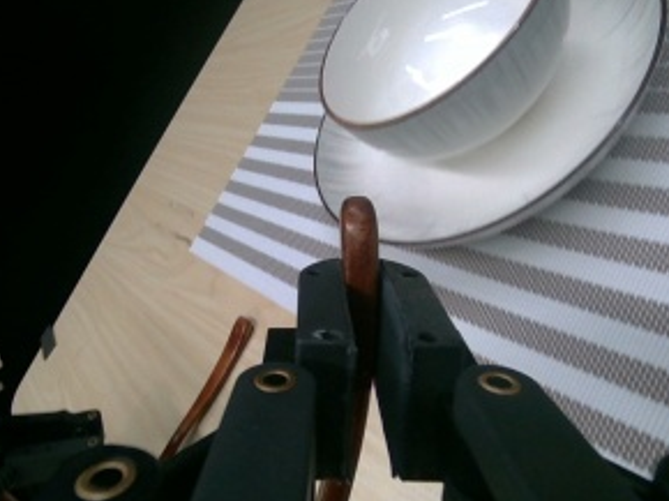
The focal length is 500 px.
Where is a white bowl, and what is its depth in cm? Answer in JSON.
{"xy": [441, 58], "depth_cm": 26.5}
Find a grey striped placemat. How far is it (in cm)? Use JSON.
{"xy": [624, 298], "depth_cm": 19.0}
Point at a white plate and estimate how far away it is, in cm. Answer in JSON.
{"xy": [450, 199], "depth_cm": 25.5}
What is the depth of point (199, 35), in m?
1.16
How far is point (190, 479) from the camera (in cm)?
6.1
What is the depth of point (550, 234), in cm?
22.1
